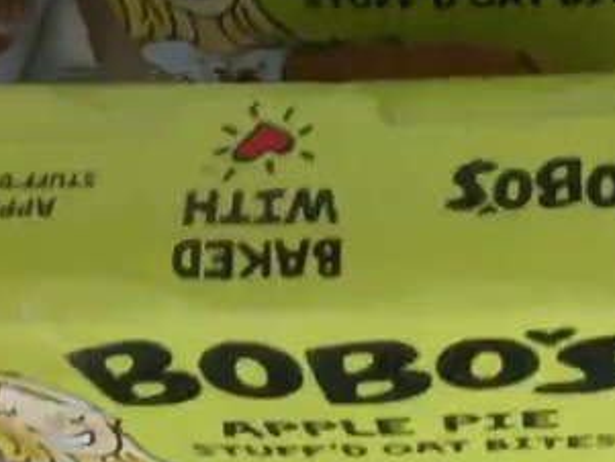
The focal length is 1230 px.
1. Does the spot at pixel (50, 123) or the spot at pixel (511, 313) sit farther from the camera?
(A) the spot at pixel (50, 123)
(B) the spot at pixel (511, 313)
A
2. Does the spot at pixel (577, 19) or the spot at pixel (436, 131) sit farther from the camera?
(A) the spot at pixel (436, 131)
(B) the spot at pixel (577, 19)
B
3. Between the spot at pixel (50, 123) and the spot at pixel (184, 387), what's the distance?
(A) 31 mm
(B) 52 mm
B
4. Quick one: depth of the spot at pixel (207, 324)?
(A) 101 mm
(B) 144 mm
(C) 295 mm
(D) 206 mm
D
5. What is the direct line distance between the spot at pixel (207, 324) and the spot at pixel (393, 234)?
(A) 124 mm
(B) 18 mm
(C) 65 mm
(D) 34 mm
D
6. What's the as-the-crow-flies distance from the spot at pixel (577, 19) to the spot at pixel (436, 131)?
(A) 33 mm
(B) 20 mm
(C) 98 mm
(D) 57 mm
C
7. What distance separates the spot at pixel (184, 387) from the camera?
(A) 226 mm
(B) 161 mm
A
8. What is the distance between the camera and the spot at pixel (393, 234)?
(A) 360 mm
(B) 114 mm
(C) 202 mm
C
